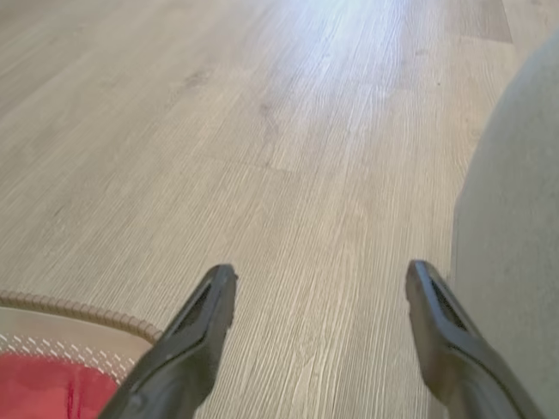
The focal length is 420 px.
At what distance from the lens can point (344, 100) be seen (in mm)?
787

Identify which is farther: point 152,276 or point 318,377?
point 152,276

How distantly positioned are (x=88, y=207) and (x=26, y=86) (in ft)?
1.218

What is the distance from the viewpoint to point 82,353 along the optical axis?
342 mm

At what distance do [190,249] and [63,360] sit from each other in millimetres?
214

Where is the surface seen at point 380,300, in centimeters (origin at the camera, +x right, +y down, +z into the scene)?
(11.8, 10.7, 49.0)

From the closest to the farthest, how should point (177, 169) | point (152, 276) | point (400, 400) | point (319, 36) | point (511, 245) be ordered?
point (511, 245), point (400, 400), point (152, 276), point (177, 169), point (319, 36)

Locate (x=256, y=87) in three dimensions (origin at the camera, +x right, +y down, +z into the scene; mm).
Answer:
(-43, -230, 815)

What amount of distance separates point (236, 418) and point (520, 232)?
12.17 inches

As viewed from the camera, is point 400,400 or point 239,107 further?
point 239,107

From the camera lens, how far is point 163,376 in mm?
81

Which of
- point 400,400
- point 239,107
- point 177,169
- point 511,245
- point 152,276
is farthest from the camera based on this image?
point 239,107

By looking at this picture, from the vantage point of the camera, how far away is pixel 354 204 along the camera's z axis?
0.599m

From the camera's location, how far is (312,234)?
1.839 ft

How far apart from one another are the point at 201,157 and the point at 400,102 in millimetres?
383

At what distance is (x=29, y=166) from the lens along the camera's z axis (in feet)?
2.160

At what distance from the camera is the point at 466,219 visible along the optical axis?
1.169ft

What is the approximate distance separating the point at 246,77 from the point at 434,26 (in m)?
0.521

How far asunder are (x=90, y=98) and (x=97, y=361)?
577mm

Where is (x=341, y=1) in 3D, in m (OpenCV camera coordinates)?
(0.165, -0.553, 1.122)

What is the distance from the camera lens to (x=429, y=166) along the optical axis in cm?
65.8

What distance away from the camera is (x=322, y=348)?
1.486 feet

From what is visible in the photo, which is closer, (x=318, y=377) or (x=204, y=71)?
(x=318, y=377)
